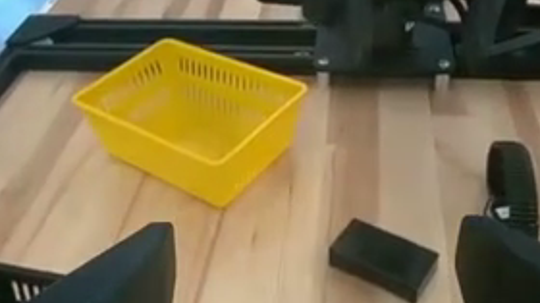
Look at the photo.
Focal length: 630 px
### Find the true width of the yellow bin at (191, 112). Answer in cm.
roughly 16.4 cm

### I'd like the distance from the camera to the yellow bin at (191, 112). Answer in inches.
22.0 in.

